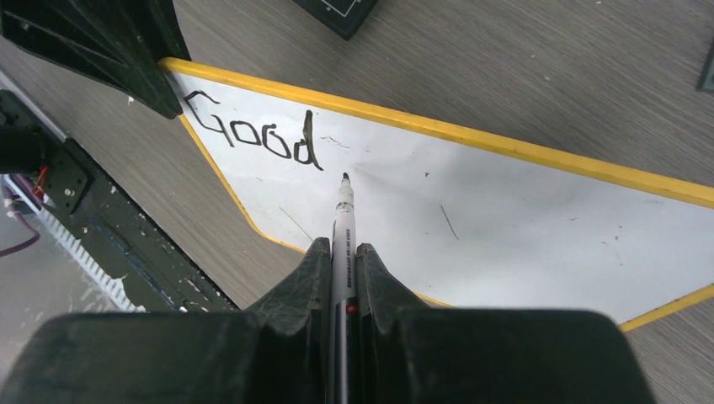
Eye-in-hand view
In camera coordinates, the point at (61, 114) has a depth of 18.9 inches.
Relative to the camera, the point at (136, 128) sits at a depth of 17.3 inches.
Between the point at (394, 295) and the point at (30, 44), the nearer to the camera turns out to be the point at (394, 295).
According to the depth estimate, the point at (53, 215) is 19.6 inches from the camera.
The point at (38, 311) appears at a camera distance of 20.7 inches.
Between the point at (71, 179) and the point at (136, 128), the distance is 4.9 inches.
